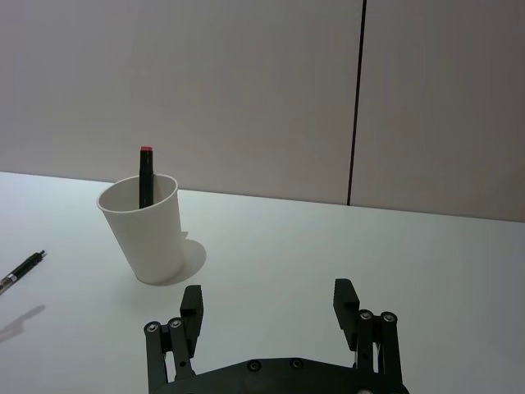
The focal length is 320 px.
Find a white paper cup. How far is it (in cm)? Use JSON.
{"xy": [148, 234], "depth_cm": 35.1}
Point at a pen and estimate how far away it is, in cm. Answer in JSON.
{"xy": [35, 258], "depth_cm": 44.2}
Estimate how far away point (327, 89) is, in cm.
44.8
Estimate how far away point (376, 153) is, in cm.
47.5
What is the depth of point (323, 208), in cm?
52.8
